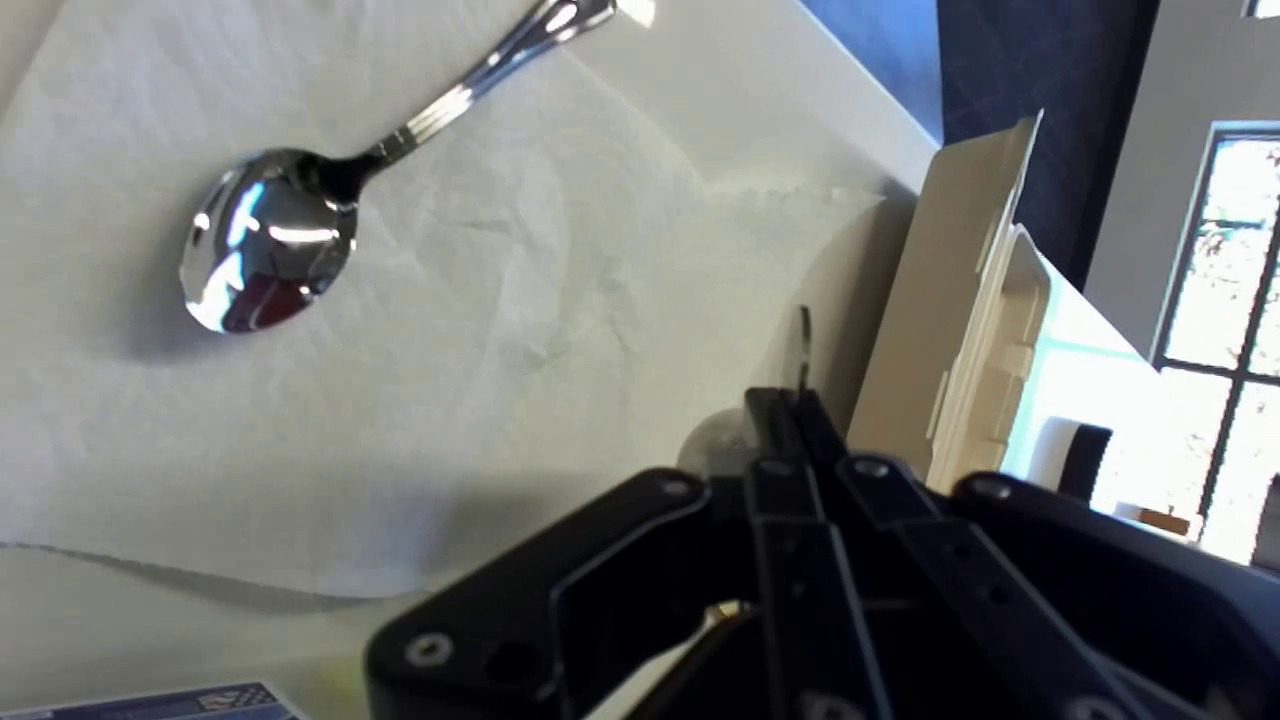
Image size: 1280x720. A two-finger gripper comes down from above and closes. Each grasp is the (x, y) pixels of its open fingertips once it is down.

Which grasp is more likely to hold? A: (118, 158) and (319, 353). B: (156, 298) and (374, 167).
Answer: A

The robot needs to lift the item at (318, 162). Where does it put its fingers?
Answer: [[181, 135], [338, 312]]

